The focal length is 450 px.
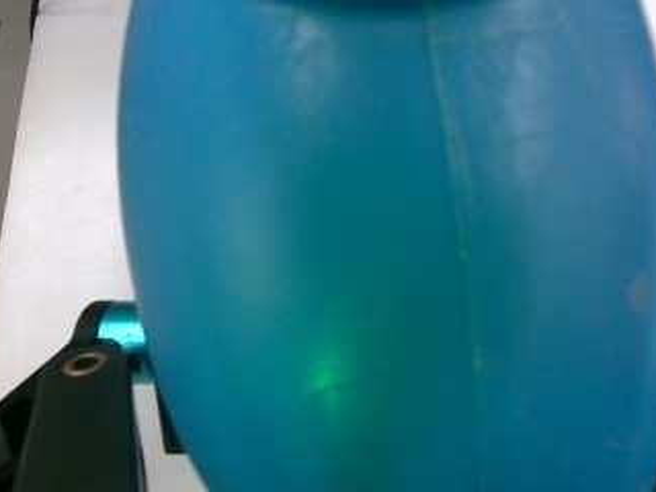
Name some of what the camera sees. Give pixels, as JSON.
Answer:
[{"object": "blue bottle", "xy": [404, 236]}]

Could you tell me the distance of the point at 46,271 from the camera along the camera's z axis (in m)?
0.222

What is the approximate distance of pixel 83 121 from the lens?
0.272 m

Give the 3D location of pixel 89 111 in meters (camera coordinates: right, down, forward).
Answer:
(-0.151, -0.085, 0.276)

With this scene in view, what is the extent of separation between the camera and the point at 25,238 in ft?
0.762

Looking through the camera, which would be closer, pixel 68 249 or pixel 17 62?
pixel 68 249

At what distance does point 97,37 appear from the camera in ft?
1.023

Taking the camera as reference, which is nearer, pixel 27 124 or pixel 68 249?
pixel 68 249

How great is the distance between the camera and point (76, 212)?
9.41 inches

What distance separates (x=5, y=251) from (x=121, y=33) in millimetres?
177

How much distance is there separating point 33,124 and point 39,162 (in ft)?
0.114

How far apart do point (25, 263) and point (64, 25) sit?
200mm

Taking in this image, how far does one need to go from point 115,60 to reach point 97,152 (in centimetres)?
8.2

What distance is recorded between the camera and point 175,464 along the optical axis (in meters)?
0.177

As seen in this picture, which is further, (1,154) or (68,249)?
(1,154)

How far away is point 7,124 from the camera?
1249 millimetres

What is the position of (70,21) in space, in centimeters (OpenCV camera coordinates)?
(-19.1, -16.7, 32.2)

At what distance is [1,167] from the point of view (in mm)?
1168
